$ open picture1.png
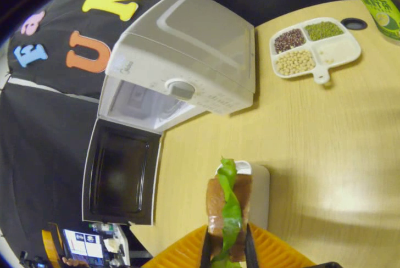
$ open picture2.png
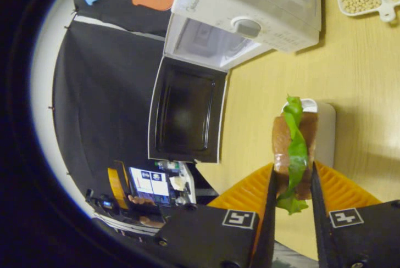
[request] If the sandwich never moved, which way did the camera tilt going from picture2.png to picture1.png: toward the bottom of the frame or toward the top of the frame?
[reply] toward the top of the frame
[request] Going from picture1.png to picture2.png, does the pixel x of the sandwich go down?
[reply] no
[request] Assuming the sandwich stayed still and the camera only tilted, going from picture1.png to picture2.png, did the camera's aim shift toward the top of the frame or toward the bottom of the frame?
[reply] toward the bottom of the frame
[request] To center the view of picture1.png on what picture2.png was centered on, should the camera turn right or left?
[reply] left
